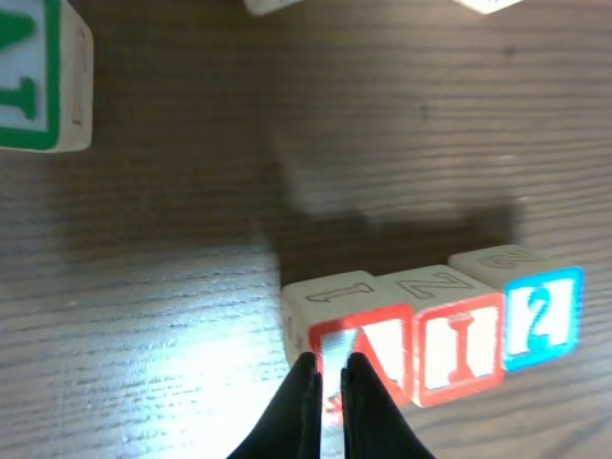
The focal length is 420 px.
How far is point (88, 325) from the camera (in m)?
0.113
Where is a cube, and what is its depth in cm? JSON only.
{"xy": [538, 281], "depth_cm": 12.4}
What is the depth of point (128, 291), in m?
0.114
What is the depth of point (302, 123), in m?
0.121
